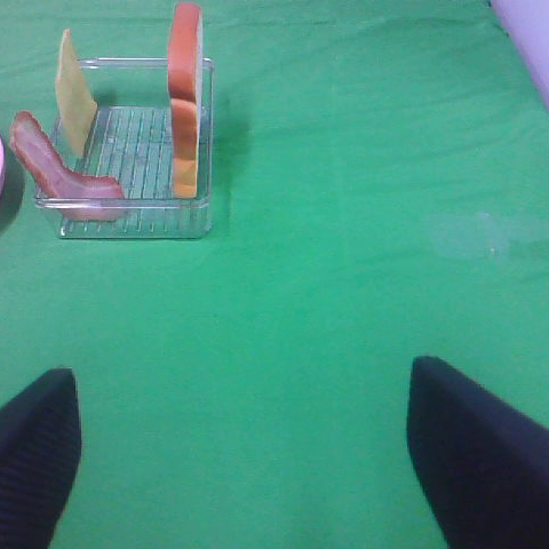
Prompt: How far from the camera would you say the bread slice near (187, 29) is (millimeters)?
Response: ~410mm

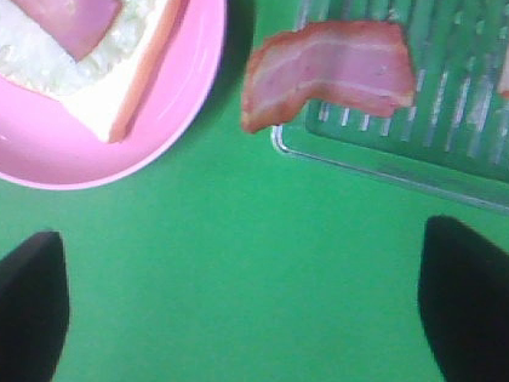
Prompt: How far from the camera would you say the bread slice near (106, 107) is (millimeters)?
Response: ~337mm

